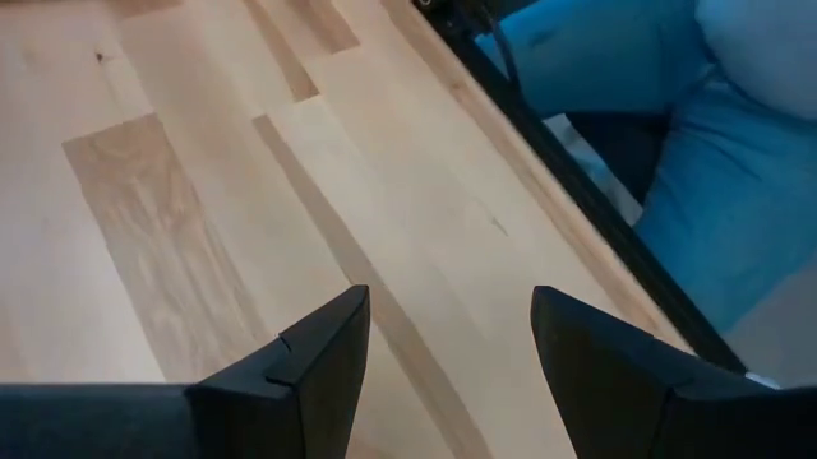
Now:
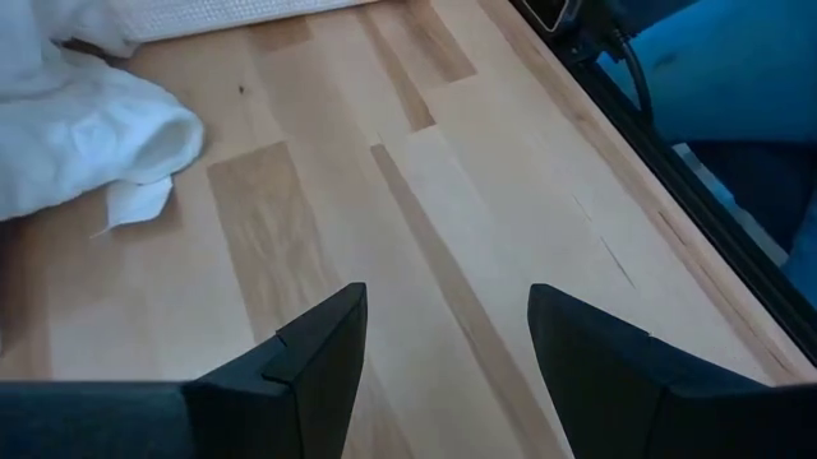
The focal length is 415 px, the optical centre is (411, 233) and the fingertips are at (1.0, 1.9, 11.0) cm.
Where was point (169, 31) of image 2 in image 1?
out of view
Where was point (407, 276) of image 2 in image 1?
[301, 246]
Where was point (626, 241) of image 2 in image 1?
[500, 200]
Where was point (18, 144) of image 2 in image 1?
out of view
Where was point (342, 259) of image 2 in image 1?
[232, 234]
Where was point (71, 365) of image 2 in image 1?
out of view
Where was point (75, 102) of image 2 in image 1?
out of view
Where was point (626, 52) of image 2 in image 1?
[492, 27]
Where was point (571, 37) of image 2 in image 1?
[447, 10]
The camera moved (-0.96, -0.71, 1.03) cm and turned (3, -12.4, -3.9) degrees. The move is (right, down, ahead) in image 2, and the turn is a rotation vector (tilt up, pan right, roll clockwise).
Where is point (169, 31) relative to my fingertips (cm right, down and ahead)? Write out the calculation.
Match in image 1: out of view, so can't triangulate
Estimated depth ≈ 26.1 cm
Right of the camera ≈ -15.5 cm
Down from the camera ≈ -12.9 cm
Offset = (right, down, depth) − fingertips = (-15.5, -12.9, 26.1) − (1.0, 1.9, 11.0) = (-16.5, -14.8, 15.1) cm
Between the fingers? no
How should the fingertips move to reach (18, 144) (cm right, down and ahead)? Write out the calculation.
Match in image 1: out of view, so can't triangulate
Estimated depth ≈ 19.9 cm
Right of the camera ≈ -19.1 cm
Down from the camera ≈ -4.3 cm
Offset = (right, down, depth) − fingertips = (-19.1, -4.3, 19.9) − (1.0, 1.9, 11.0) = (-20.1, -6.2, 8.9) cm
Between the fingers? no
